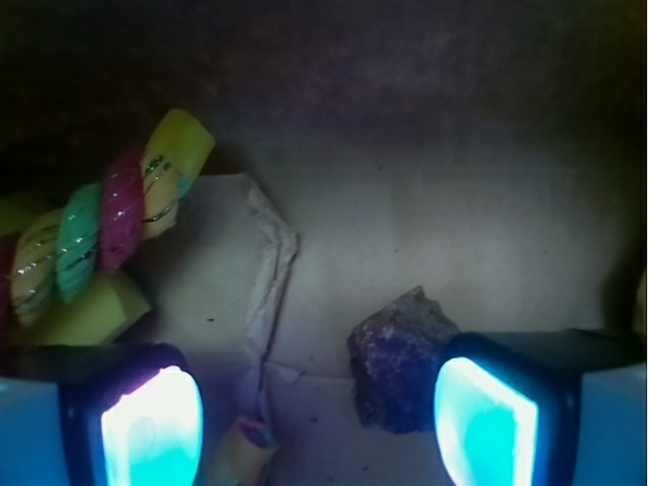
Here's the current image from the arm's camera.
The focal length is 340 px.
Is the gap between the camera and the spot at (x=148, y=196) smaller than 1.3 inches?
No.
From where this photo was taken, how far away is the spot at (x=620, y=258) (inches)?
Approx. 3.6 inches.
Tell me how far into the scene the rock seen at (x=400, y=360) sits, measured from the camera. (in inches)
Approx. 3.5 inches.
how far between the rock seen at (x=400, y=360) and the spot at (x=34, y=104)
(in inches)
Approx. 4.5 inches.
Are the camera and the spot at (x=34, y=104) separated by more than 7 inches?
No.
Tell me the distance from the camera to the spot at (x=238, y=105). (in inches)
Approx. 3.6 inches.
The spot at (x=238, y=105) and the spot at (x=620, y=258): distance (inches)?
Approx. 4.7 inches.
